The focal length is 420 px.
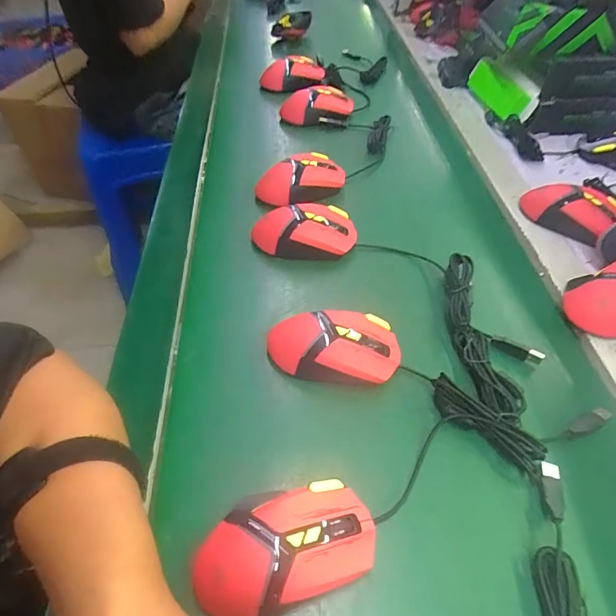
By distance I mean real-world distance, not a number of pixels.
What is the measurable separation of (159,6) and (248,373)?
104.4 cm

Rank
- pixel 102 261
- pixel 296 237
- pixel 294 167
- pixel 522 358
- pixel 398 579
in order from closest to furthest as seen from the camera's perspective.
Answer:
pixel 398 579 < pixel 522 358 < pixel 296 237 < pixel 294 167 < pixel 102 261

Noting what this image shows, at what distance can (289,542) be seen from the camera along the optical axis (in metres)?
0.264

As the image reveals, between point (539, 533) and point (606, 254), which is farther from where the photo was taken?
point (606, 254)

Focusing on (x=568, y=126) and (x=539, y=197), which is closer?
(x=539, y=197)

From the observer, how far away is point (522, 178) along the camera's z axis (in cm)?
64.7

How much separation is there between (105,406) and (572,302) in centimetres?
47.2

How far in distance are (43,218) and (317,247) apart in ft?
5.929

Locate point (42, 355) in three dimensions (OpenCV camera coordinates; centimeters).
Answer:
(-20.2, 3.6, 31.6)

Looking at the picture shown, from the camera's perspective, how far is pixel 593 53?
75.2 centimetres

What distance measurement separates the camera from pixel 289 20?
109.3cm

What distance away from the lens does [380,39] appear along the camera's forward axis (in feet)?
7.232

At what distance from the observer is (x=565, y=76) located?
726mm

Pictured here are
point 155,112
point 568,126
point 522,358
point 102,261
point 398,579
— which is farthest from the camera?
point 102,261

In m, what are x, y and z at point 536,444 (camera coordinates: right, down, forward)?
(0.185, 0.111, 0.337)

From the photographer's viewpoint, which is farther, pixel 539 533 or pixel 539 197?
pixel 539 197

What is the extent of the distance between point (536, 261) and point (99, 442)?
509 millimetres

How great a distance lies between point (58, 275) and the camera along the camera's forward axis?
1.800 m

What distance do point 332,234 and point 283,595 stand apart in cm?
34.7

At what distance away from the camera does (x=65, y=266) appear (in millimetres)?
1762

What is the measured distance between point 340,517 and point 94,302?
176.0 cm

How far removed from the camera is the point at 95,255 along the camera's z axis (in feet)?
5.471

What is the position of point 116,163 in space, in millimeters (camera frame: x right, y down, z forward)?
(-551, -416, 1197)
